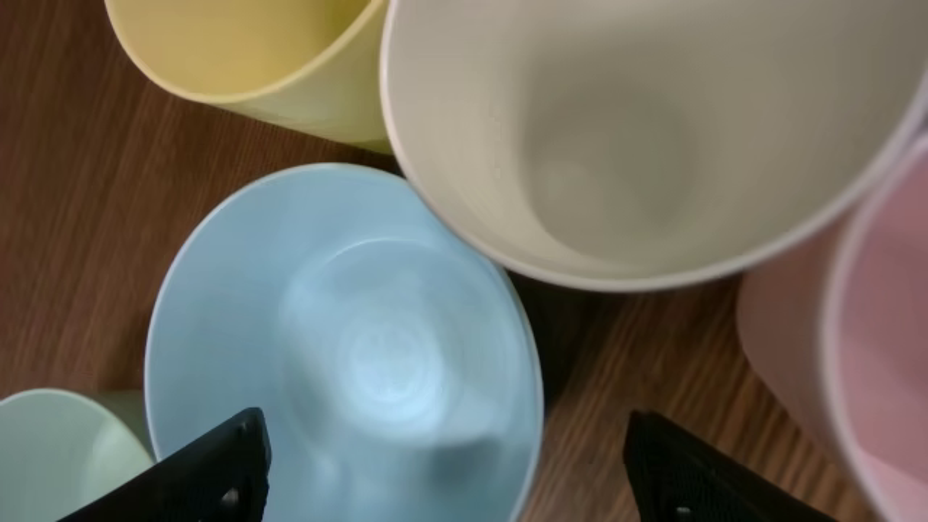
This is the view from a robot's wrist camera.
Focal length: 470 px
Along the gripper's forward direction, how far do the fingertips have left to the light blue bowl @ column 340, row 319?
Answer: ~7.9 cm
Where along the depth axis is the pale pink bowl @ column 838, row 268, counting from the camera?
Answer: ~6.1 cm
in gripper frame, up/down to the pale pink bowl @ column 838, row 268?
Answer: 4.5 cm up
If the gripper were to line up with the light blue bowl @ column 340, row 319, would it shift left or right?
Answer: left
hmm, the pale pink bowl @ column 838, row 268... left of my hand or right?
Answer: right
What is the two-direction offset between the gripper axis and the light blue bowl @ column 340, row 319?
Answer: 4.5 cm left, 2.3 cm down
